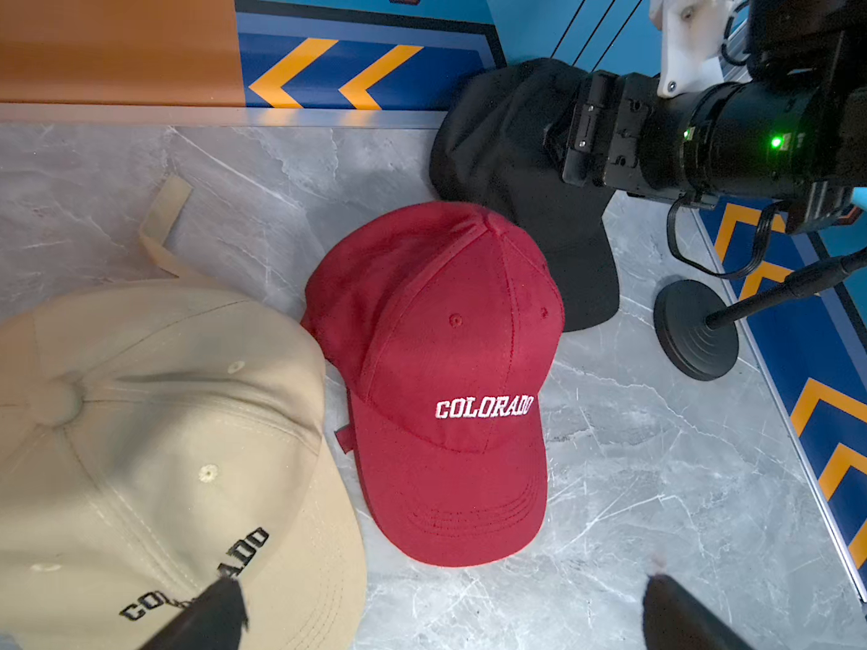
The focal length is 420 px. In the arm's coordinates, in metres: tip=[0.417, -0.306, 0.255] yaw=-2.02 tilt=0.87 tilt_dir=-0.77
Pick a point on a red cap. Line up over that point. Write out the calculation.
Red cap: at (432, 318)
Where the gripper would land: (335, 548)
Gap right in the image ≈ 0.038 m
Gap up in the image ≈ 0.129 m
Image right, in the arm's axes = (cos(yaw), sin(yaw)) = (cos(-2.02), sin(-2.02)) = (-0.434, -0.901)
Image up, in the arm's axes = (-sin(yaw), cos(yaw)) = (0.901, -0.434)
Move = gap right × image right + gap up × image up = 0.038 × (-0.434, -0.901) + 0.129 × (0.901, -0.434) = (0.100, -0.090) m
Target = tip + move = (0.417, -0.306) + (0.100, -0.090) = (0.517, -0.396) m
Length of the move = √(0.100² + (-0.090)²) = 0.135 m
Lined up before the move (within 0.02 m)? 0.135 ≥ 0.02, so no
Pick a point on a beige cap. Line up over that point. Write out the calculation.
Beige cap: at (111, 459)
Where the gripper would land: (335, 548)
Gap right in the image ≈ -0.102 m
Gap up in the image ≈ 0.037 m
Image right, in the arm's axes = (cos(yaw), sin(yaw)) = (cos(-2.02), sin(-2.02)) = (-0.434, -0.901)
Image up, in the arm's axes = (-sin(yaw), cos(yaw)) = (0.901, -0.434)
Move = gap right × image right + gap up × image up = -0.102 × (-0.434, -0.901) + 0.037 × (0.901, -0.434) = (0.078, 0.076) m
Target = tip + move = (0.417, -0.306) + (0.078, 0.076) = (0.495, -0.230) m
Length of the move = √(0.078² + 0.076²) = 0.109 m
Lined up before the move (within 0.02 m)? 0.109 ≥ 0.02, so no
